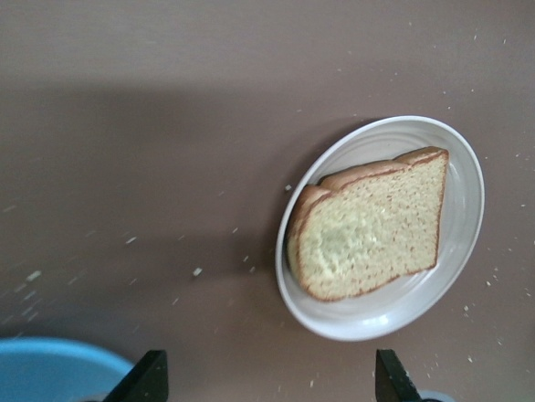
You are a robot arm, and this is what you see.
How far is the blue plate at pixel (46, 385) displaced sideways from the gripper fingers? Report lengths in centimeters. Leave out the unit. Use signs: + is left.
+16.5
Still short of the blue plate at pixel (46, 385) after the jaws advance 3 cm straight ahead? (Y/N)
Y
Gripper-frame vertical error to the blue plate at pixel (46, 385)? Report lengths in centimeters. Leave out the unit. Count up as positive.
-5.8
